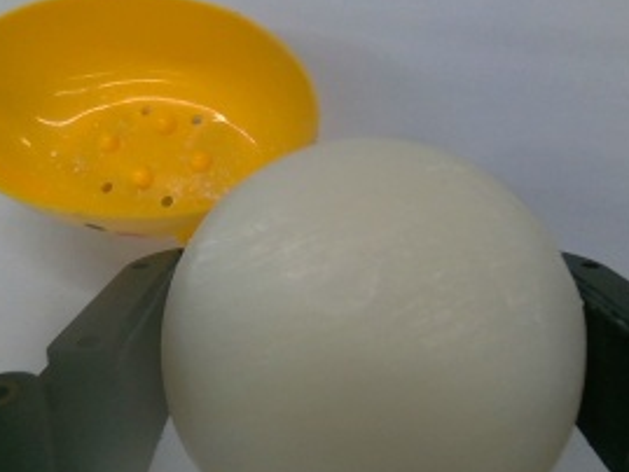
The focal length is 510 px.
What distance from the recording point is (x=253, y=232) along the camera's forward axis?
0.074m

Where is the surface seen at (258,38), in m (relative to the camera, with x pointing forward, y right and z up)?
(0.164, -0.018, 0.063)

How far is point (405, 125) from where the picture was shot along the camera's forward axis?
192 millimetres

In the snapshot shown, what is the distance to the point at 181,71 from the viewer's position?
0.181 metres

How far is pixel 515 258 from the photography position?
0.240 ft

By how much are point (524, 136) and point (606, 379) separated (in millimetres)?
127

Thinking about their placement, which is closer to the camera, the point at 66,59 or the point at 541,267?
the point at 541,267

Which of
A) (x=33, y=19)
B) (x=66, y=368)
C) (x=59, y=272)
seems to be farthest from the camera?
(x=59, y=272)

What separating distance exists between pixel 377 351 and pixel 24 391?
4.5cm

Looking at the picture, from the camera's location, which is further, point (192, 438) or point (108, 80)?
point (108, 80)

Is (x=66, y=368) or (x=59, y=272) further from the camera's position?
(x=59, y=272)

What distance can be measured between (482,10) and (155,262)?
0.578 feet

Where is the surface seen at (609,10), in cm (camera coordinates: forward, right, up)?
(19.5, 11.3, 8.6)

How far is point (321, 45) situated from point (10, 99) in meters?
0.118

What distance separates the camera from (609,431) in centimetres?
7.4

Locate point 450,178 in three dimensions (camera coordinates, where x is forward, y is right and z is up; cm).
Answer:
(7.7, 2.0, 0.9)

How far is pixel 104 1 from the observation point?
0.167 metres

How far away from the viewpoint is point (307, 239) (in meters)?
0.072

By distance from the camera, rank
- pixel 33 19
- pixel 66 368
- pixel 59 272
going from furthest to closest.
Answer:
pixel 59 272
pixel 33 19
pixel 66 368

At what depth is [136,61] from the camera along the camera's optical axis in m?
0.180

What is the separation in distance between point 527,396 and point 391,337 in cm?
2.1

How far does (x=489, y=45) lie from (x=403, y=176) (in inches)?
5.85

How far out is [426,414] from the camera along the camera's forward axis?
0.218 ft
